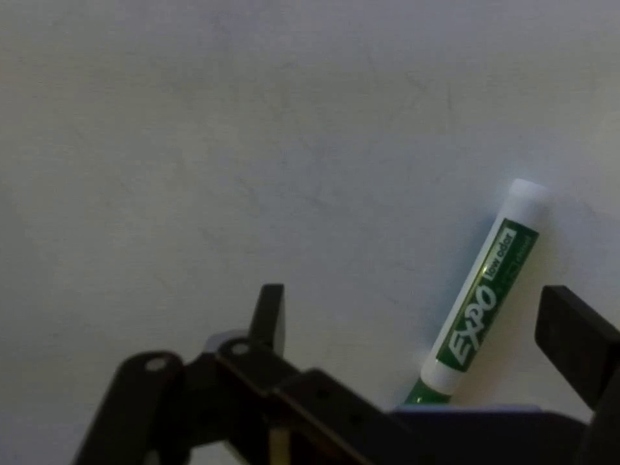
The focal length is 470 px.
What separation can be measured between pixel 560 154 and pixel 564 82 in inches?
1.13

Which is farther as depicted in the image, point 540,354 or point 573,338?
point 540,354

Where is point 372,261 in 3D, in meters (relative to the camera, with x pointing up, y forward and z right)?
(-0.013, 0.207, 0.028)

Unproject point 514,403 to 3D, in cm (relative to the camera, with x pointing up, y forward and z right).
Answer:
(-7.7, 20.9, 9.1)

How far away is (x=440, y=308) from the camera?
0.207 metres

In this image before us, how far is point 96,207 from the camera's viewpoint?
215 millimetres

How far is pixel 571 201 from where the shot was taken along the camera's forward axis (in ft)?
0.643

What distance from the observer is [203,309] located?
0.708 ft

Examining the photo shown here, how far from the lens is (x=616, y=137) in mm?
191

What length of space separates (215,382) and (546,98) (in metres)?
0.170

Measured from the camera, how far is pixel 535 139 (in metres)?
0.194

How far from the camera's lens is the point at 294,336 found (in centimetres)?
21.3

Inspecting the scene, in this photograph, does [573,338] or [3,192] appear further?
[3,192]

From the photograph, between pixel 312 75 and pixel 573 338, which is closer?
pixel 573 338

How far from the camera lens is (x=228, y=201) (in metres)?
0.210

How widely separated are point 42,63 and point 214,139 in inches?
3.22

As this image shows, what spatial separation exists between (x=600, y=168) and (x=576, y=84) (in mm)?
36

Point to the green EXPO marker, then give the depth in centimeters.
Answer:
(486,295), 18.5 centimeters
